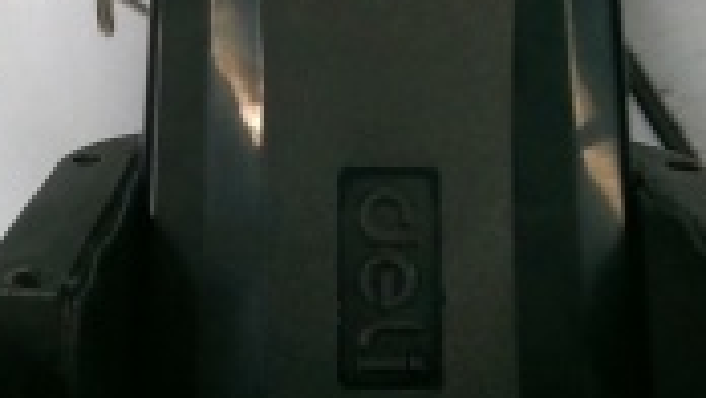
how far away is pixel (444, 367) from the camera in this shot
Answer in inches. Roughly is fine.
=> 3 in.
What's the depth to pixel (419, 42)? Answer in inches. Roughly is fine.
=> 3 in.
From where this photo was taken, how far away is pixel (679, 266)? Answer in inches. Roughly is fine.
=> 3 in.
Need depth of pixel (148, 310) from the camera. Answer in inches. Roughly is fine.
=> 3 in.
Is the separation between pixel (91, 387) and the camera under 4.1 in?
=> Yes.
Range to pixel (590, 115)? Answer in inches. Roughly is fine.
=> 3 in.
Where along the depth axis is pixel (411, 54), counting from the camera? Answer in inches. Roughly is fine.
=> 3 in.
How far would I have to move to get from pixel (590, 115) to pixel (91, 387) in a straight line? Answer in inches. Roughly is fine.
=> 2 in.
